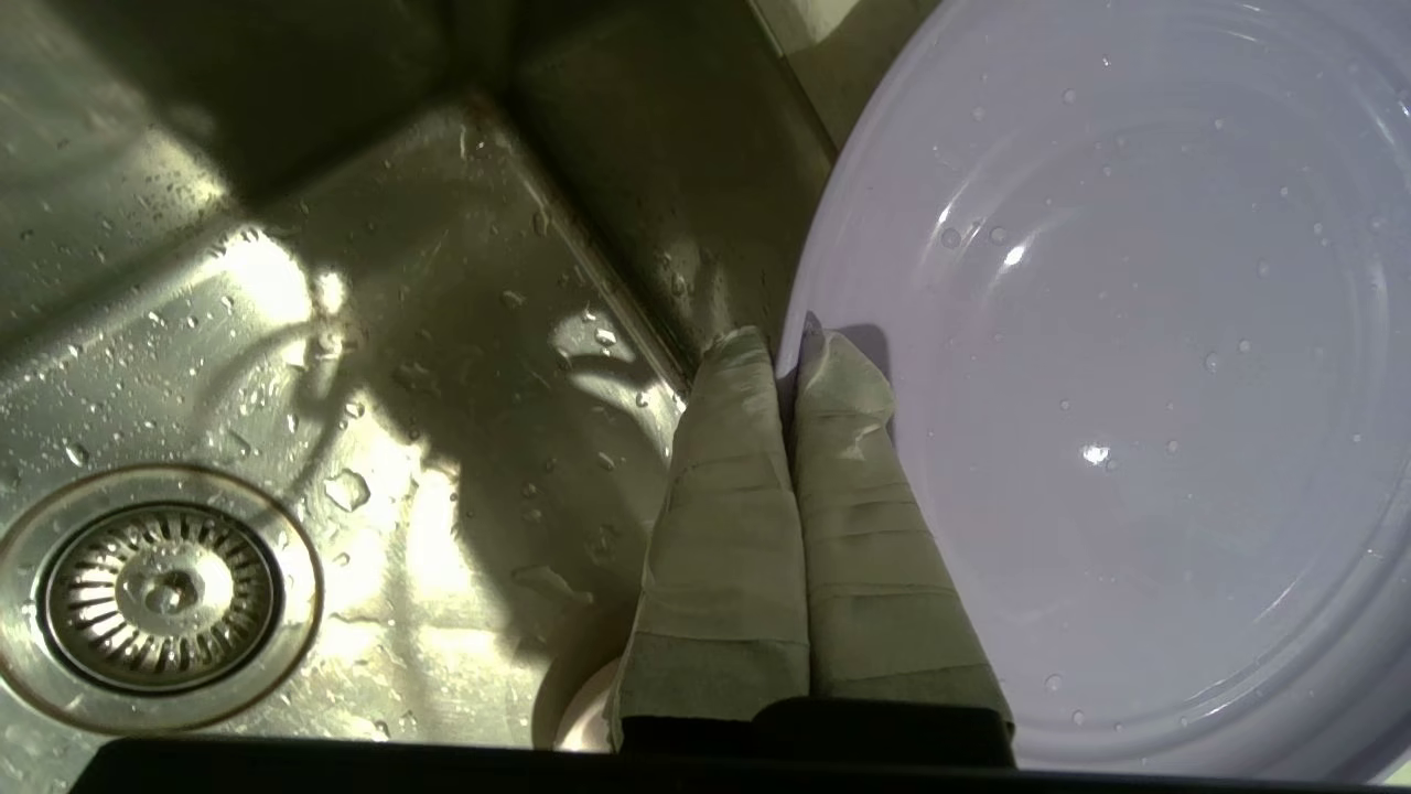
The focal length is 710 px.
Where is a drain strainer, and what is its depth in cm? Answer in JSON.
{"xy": [159, 588], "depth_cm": 30.3}
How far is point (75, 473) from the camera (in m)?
0.286
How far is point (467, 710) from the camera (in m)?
0.346
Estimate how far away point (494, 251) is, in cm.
31.7
